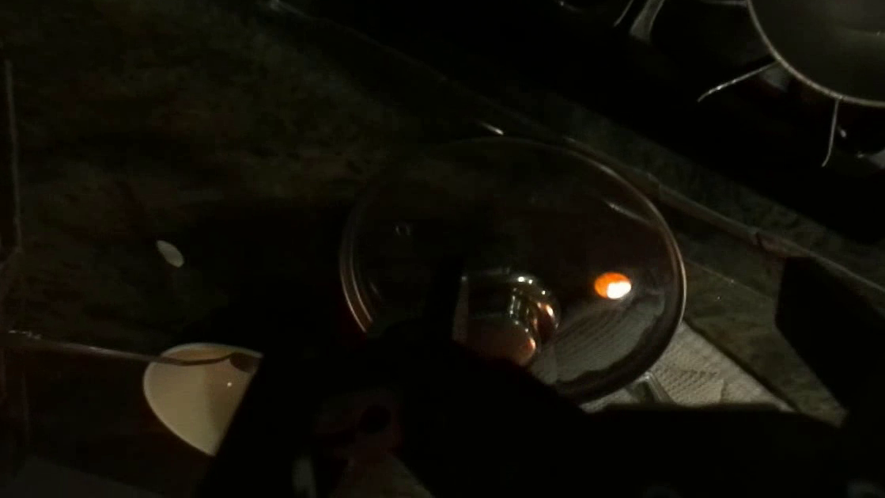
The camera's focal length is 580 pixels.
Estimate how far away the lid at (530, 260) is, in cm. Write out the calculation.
Actual size ≈ 18.7 cm
Opposite edges: (357, 204), (682, 310)
Apparent size = √((682 − 357)² + (310 − 204)²) = 342 px
Distance = focal length × actual size ÷ apparent size = 580 × 18.7 ÷ 342 = 31.7 cm
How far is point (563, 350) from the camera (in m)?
0.348
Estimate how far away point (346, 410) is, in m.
0.111
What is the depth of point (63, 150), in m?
0.319
